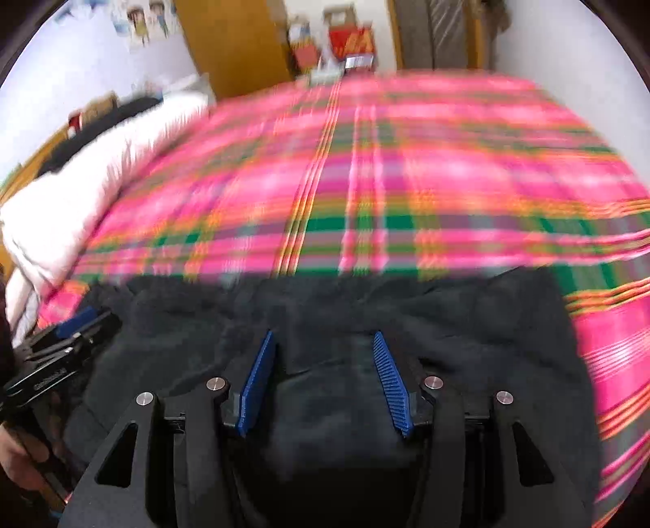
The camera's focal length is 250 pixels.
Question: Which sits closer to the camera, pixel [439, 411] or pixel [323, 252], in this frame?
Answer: Of pixel [323, 252] and pixel [439, 411], the one nearer the lens is pixel [439, 411].

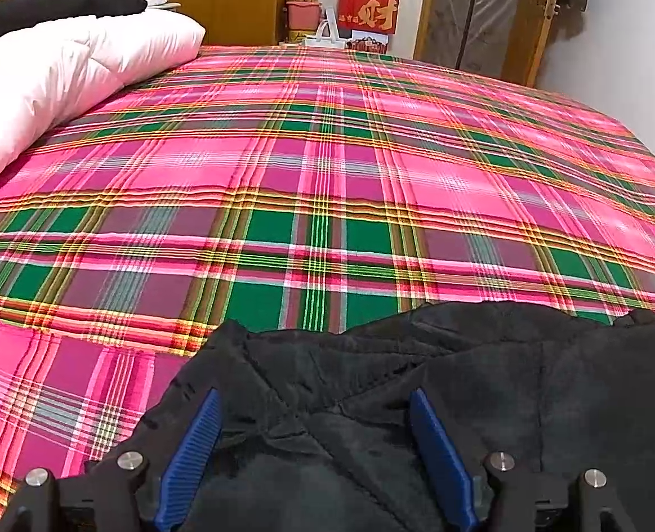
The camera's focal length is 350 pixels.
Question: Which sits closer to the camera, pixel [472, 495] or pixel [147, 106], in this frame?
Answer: Of pixel [147, 106] and pixel [472, 495], the one nearer the lens is pixel [472, 495].

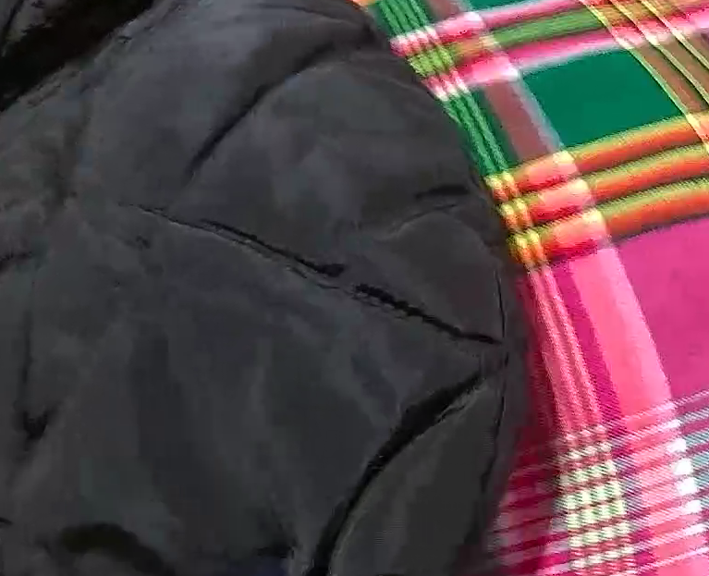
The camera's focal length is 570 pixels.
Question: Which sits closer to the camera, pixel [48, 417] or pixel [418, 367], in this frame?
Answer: Of pixel [418, 367] and pixel [48, 417], the one nearer the lens is pixel [418, 367].

